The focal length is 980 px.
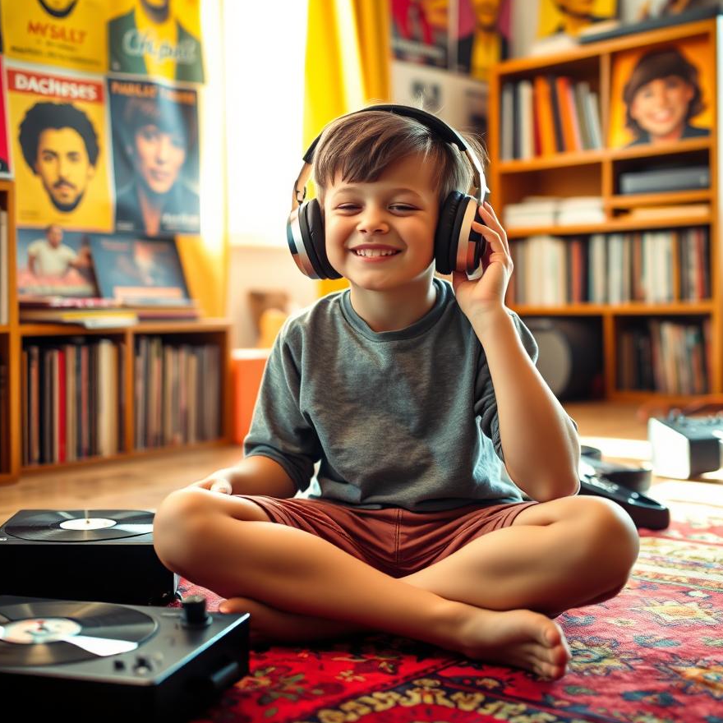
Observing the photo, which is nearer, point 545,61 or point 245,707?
point 245,707

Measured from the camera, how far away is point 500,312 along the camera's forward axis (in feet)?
3.46

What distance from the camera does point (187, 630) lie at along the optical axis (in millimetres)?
846

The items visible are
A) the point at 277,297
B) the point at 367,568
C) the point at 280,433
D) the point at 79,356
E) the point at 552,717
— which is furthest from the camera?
the point at 277,297

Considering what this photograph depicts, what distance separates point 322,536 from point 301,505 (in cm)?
5

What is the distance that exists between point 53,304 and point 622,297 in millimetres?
1997

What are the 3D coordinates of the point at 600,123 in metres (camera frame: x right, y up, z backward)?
(0.86, 0.86, -3.51)

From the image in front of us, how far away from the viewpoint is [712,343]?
3.21 meters

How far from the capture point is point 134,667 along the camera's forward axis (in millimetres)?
770

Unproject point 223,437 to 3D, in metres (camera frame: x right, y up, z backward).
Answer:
(-0.37, -0.20, -2.63)

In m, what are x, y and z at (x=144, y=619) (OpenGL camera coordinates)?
(-0.19, -0.23, -0.87)

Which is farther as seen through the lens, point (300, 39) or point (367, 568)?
point (300, 39)

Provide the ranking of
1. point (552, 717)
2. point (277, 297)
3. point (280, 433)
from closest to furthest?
point (552, 717), point (280, 433), point (277, 297)

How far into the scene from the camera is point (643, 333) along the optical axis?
3.46 meters

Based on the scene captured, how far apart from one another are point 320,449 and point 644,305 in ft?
7.73

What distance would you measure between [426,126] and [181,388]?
1.54 meters

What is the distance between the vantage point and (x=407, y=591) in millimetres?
995

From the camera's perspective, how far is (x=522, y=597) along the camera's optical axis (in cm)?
97

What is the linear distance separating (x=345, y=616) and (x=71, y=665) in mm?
307

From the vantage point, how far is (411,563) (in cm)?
111

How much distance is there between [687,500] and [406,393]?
911mm

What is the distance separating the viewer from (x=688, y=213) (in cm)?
318

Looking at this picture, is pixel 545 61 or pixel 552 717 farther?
pixel 545 61
